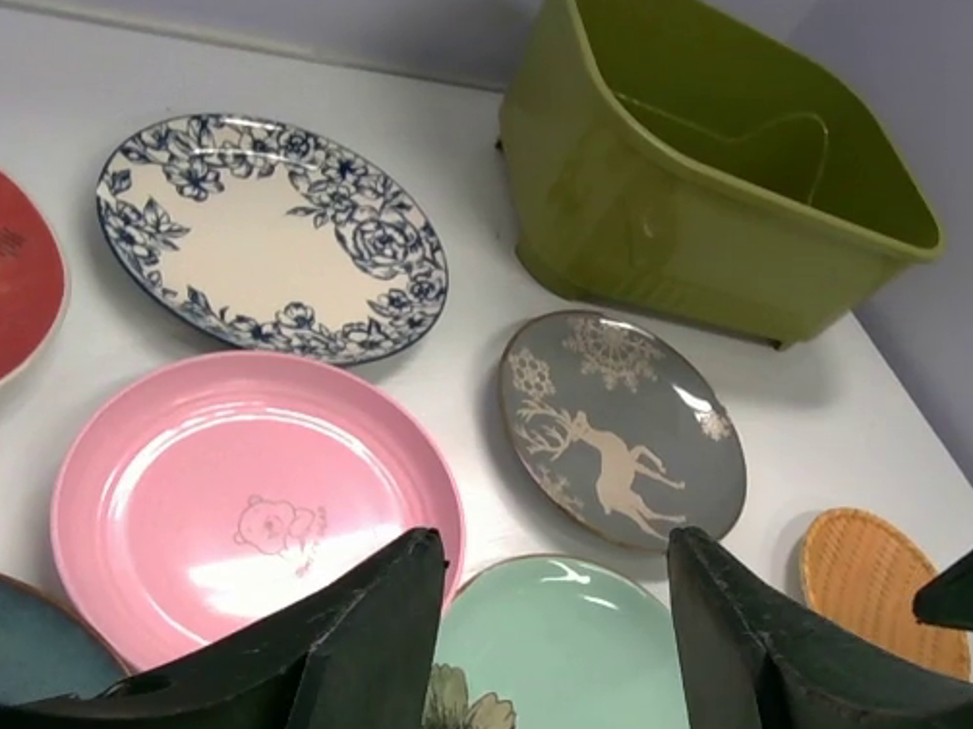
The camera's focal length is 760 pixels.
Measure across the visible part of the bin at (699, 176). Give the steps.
Physical span ≈ 39.9 cm
Opposite edges: (499, 115), (928, 208)
Apparent span = √((928 - 499)² + (208 - 115)²) = 439 px
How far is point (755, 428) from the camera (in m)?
0.67
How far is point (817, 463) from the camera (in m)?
0.68
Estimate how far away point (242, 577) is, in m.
0.38
